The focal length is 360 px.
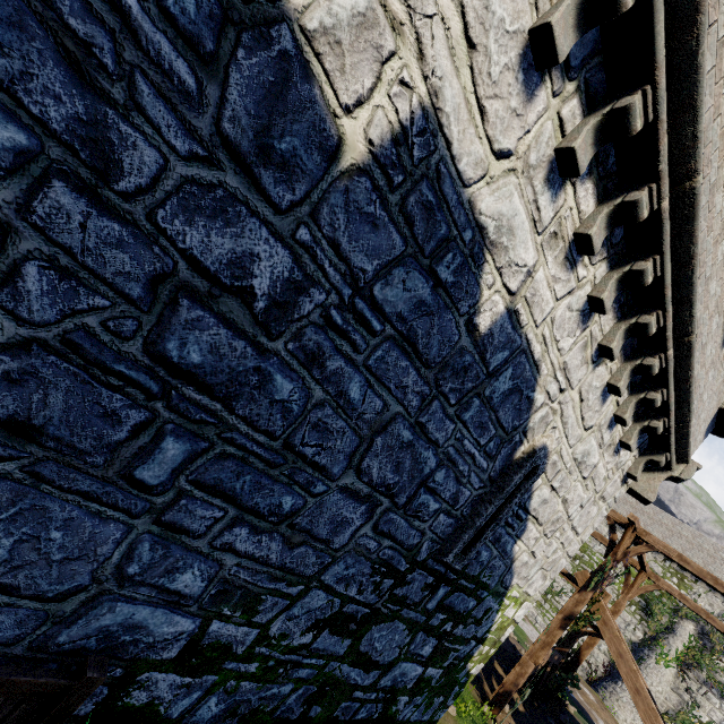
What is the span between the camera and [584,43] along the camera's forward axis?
127 inches

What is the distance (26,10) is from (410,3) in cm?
215

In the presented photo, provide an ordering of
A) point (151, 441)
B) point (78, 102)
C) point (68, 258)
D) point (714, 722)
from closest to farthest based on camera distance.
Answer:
1. point (78, 102)
2. point (68, 258)
3. point (151, 441)
4. point (714, 722)

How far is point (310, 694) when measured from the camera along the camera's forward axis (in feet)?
16.0

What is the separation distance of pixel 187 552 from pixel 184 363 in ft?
5.71

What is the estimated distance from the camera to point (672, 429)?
716cm

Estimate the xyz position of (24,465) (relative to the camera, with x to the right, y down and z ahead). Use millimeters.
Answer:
(-2119, 650, 2271)

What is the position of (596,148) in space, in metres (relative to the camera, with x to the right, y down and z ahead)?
(2.34, -2.13, 3.61)

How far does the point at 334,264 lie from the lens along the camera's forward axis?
2.81 meters

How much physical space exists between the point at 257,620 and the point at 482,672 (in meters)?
14.7

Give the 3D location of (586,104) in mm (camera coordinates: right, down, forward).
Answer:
(2178, -2497, 3512)

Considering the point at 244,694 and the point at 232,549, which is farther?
the point at 244,694

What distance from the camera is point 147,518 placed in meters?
2.81

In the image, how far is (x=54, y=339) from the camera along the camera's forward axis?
212 cm

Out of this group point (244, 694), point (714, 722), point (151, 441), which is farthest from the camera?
point (714, 722)

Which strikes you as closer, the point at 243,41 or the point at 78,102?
the point at 78,102

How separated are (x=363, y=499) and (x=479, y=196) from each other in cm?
327

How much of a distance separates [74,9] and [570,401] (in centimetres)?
637

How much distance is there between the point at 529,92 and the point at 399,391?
2.90m

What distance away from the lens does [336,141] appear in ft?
8.19

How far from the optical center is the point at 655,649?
28797mm

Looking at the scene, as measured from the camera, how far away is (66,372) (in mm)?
2205

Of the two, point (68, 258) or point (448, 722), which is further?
point (448, 722)
